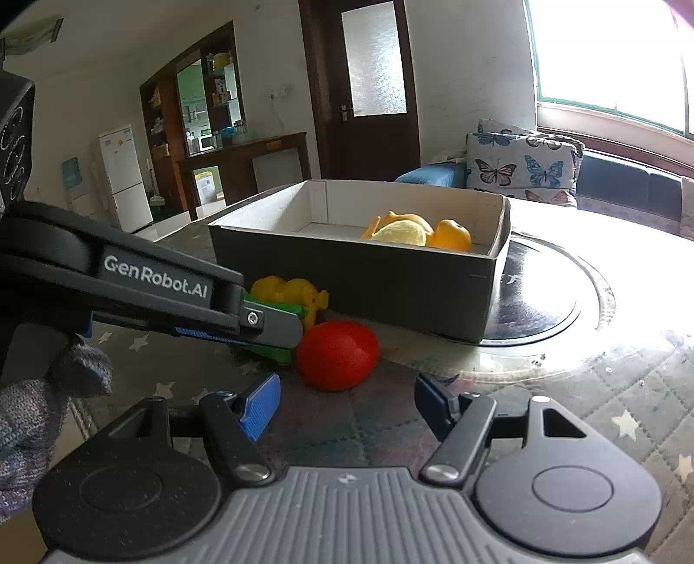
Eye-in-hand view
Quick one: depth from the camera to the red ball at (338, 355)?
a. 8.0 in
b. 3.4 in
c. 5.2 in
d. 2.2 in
a. 8.0 in

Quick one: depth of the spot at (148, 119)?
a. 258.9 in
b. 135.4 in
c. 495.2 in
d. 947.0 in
b. 135.4 in

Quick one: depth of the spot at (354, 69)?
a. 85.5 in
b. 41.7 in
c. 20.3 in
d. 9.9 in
a. 85.5 in

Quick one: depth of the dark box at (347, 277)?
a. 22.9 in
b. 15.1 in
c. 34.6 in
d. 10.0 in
d. 10.0 in

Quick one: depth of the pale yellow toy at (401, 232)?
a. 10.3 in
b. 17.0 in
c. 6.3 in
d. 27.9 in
a. 10.3 in

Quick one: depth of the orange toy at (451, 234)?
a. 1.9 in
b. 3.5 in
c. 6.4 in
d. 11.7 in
d. 11.7 in

